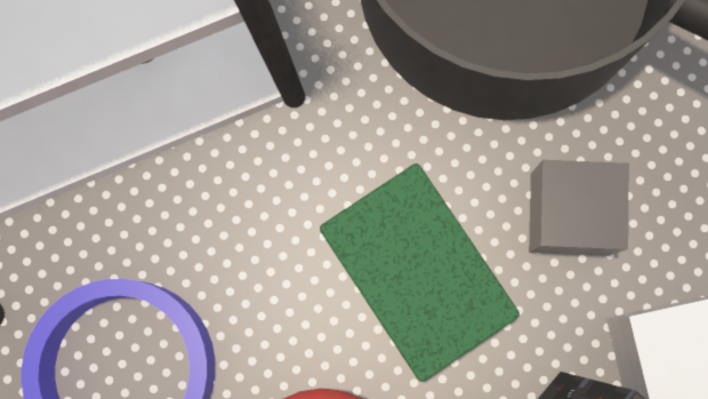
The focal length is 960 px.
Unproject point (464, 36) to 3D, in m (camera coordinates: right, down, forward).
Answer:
(0.061, -0.090, 0.523)

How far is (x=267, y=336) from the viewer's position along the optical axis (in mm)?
509

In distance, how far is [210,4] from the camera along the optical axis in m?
0.38

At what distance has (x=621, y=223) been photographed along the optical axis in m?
0.47

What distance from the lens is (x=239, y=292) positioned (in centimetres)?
51.3

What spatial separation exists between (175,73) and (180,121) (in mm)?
27

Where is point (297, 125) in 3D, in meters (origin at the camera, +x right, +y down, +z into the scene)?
(-0.031, -0.041, 0.524)

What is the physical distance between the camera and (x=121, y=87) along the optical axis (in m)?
0.52

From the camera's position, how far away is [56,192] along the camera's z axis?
1.701ft

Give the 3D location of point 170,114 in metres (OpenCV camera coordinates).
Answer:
(-0.098, -0.045, 0.515)

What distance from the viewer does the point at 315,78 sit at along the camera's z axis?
52.7 centimetres

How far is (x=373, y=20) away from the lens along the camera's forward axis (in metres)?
0.48

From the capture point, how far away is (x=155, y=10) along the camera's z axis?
14.96 inches
